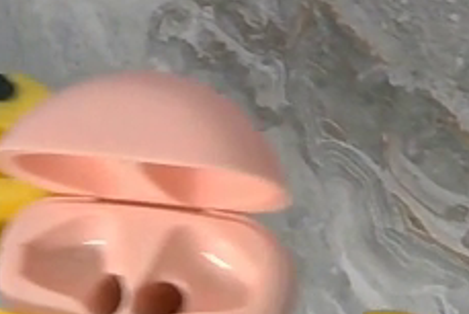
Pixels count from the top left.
Q1. Of two statements, 'the case lid at pixel (142, 136) is left of the centre' and 'the case lid at pixel (142, 136) is right of the centre', which is false, the second or the first?
A1. The second.

Q2. To drag the case lid at pixel (142, 136) toward the middle of the image, which side of it do you hold, right or left?
A2. Right.

